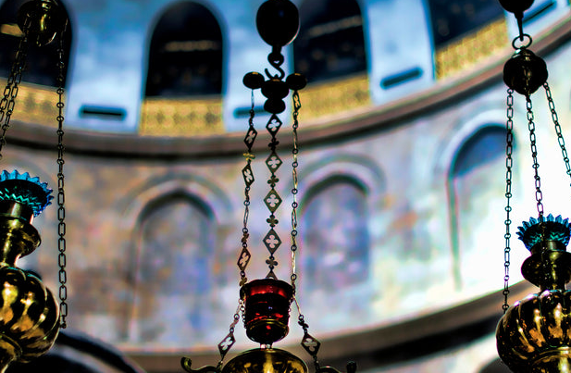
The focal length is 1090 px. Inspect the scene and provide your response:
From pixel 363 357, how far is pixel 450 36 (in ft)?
12.9

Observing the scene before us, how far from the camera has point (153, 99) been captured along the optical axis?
44.1 ft

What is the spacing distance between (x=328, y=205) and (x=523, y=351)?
27.8ft

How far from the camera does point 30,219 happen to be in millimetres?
3936

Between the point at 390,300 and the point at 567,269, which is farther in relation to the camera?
the point at 390,300

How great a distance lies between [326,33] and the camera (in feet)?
44.1

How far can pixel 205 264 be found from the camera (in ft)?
40.6

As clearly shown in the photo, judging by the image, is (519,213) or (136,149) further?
(136,149)

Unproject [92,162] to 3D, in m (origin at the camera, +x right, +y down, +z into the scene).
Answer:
(-2.26, -0.28, 12.84)

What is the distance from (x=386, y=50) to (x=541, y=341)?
30.3 feet

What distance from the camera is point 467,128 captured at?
11614 millimetres

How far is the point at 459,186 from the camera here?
11.5m

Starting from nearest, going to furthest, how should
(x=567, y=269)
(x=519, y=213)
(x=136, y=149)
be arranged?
(x=567, y=269), (x=519, y=213), (x=136, y=149)

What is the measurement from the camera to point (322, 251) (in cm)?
1203

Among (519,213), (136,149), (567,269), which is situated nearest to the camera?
(567,269)

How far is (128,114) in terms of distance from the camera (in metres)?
13.3

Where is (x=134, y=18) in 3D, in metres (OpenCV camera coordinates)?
(-1.88, -2.09, 13.75)

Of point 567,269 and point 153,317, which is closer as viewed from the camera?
point 567,269

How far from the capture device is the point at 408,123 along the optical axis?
12161 millimetres

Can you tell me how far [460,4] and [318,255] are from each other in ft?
11.1

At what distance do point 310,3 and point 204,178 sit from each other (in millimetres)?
2611

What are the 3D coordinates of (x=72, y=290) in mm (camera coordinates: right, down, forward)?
(-2330, 1137, 12011)

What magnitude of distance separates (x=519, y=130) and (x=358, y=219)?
6.70ft
